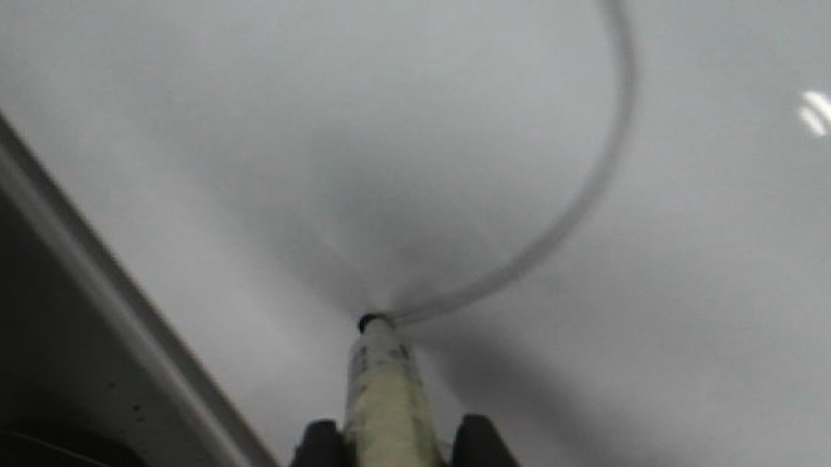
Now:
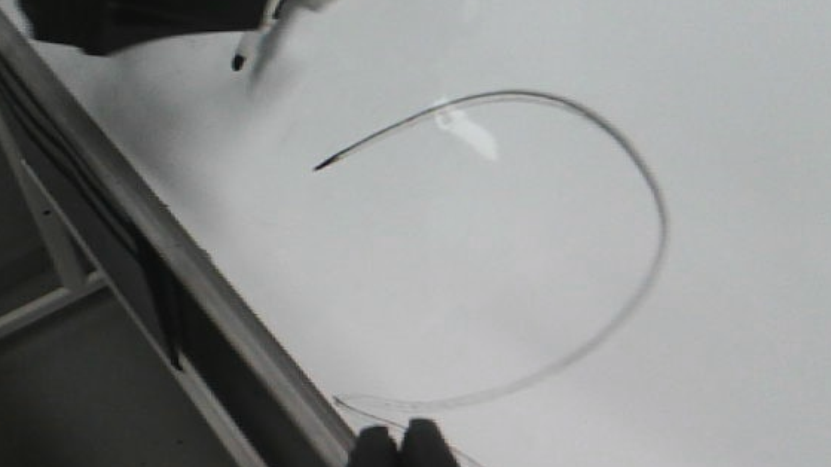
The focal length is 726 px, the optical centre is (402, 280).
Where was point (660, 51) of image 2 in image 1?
out of view
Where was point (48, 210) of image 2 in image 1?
out of view
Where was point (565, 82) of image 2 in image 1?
out of view
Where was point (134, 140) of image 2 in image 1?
out of view
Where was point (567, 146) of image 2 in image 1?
out of view
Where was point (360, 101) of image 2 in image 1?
out of view
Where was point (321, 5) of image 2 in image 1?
out of view
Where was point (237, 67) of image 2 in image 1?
out of view
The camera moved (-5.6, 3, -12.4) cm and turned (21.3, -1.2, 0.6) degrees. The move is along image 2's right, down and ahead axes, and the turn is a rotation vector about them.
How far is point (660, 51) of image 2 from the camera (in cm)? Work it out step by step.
Same point in image 1: out of view, so can't triangulate
Depth: about 26.1 cm
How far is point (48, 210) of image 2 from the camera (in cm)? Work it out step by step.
Same point in image 1: out of view, so can't triangulate
Depth: about 108.1 cm
